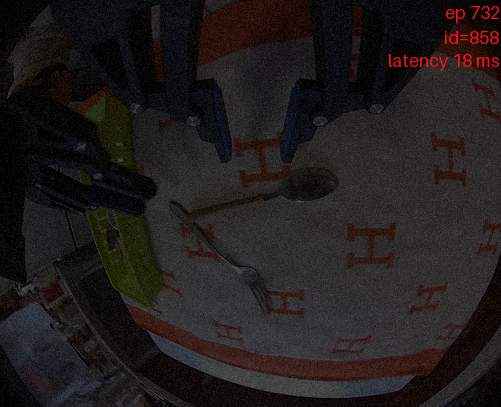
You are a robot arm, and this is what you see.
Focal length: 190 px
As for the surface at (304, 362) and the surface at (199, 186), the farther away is the surface at (304, 362).
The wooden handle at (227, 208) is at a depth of 17.7 cm.
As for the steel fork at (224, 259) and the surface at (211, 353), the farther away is the surface at (211, 353).
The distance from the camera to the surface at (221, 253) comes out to 19.5 cm.
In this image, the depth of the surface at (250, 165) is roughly 16.0 cm.
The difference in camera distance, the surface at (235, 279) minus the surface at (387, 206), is 7.2 cm.
